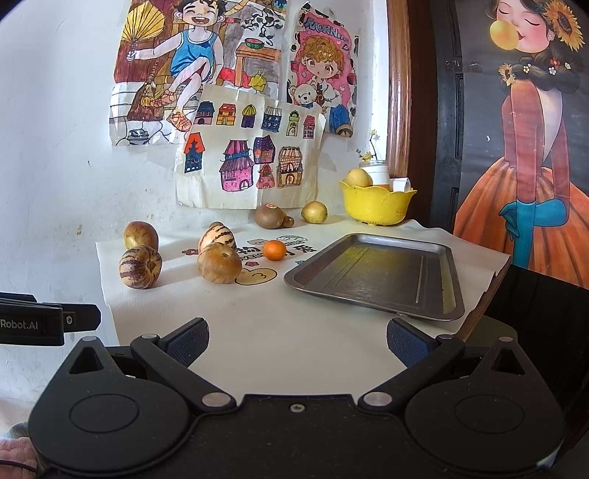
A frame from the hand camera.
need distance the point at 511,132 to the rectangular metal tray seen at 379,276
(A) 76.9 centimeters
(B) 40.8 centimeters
A
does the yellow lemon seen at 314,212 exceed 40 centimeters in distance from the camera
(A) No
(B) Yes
B
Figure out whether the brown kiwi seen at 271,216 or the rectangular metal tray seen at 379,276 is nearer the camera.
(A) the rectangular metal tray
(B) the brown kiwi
A
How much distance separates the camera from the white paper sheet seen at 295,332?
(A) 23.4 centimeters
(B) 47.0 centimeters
A
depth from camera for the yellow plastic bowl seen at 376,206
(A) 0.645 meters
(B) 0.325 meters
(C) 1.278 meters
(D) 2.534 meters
A
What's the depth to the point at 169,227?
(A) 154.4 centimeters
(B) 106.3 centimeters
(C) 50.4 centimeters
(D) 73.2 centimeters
C
